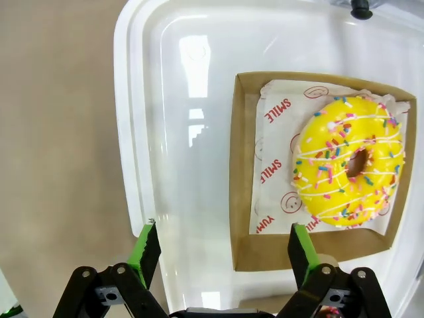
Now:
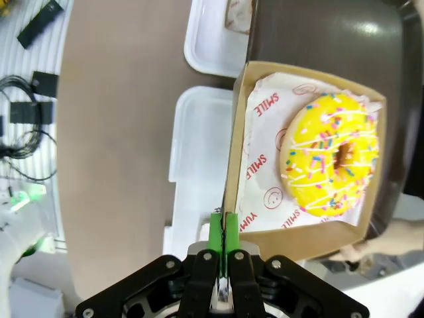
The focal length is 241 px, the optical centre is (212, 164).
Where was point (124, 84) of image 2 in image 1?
[29, 37]
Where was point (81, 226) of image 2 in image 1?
[34, 300]
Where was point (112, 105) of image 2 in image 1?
[15, 84]
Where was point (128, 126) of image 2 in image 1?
[42, 119]
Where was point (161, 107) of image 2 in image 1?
[96, 58]
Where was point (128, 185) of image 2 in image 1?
[71, 242]
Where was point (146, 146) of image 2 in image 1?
[81, 156]
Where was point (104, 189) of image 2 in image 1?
[38, 247]
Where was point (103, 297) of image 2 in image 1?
on the gripper
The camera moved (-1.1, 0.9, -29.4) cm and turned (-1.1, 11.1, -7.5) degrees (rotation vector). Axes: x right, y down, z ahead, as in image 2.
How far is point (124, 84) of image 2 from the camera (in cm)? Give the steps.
Match in image 1: (29, 37)
Lens distortion: too large to triangulate
Estimated depth ~ 40.8 cm
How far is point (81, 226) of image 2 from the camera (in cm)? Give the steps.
Match in image 1: (34, 300)
Lens distortion: too large to triangulate
Estimated depth ~ 46.6 cm
